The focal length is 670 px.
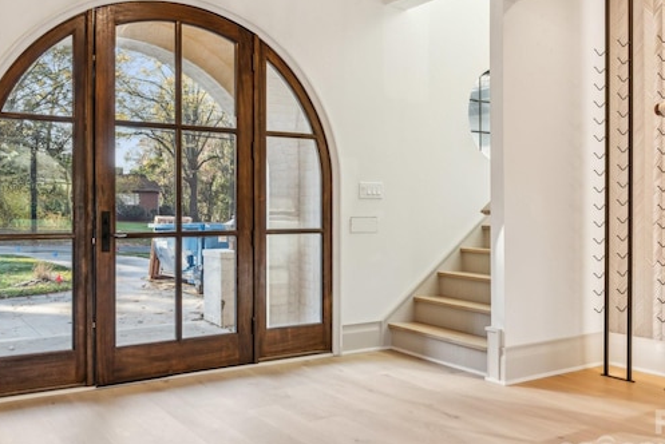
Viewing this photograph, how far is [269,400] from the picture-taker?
369cm

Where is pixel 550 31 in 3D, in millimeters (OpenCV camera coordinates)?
(1403, -1227, 4191)

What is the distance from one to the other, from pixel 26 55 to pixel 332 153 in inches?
78.4

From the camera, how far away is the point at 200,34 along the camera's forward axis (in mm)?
4213

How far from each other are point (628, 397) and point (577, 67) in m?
2.12

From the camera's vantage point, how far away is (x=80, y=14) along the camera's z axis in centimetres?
383

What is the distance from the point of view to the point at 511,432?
3.13 metres

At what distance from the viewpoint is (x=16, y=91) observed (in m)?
3.70

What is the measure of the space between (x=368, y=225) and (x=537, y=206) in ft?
4.11

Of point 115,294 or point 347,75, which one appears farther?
point 347,75

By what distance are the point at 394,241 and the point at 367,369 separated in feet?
3.50

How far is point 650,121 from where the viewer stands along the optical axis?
4191mm

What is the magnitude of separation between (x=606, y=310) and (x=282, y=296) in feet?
6.90

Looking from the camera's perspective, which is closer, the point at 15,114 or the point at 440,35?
the point at 15,114

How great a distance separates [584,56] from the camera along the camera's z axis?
438 cm

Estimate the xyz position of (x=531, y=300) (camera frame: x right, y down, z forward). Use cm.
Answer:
(125, 49, 412)

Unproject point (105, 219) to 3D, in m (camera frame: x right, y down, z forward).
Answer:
(-1.32, -0.01, 3.93)

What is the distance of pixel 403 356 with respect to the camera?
473cm

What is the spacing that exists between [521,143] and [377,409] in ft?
5.96

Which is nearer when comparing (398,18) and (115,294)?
(115,294)

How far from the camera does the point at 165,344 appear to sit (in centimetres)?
414
